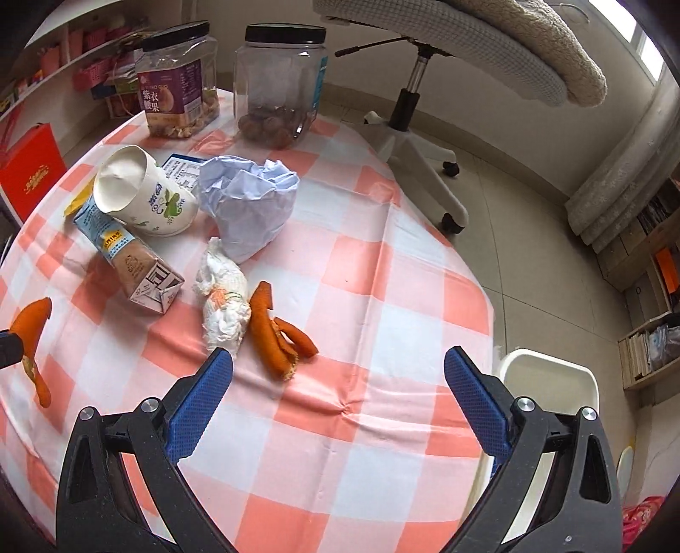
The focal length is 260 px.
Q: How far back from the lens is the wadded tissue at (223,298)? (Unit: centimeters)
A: About 15.6 cm
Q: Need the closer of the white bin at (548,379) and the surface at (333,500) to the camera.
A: The surface at (333,500)
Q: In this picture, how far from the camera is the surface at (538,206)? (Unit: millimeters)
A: About 933 mm
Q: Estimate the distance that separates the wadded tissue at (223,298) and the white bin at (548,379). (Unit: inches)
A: About 13.8 in
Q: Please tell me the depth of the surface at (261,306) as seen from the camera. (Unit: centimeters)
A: About 16.8 cm
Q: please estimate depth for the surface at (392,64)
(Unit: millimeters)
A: About 790 mm
